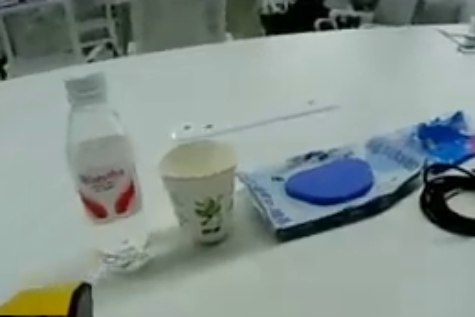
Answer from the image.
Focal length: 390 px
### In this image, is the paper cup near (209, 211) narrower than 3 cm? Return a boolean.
false

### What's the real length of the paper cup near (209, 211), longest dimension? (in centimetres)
approx. 9.7 cm

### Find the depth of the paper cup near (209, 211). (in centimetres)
approx. 33.5 cm

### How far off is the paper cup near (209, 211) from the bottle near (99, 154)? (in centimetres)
approx. 11.4 cm

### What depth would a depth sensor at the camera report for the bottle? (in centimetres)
approx. 26.5 cm

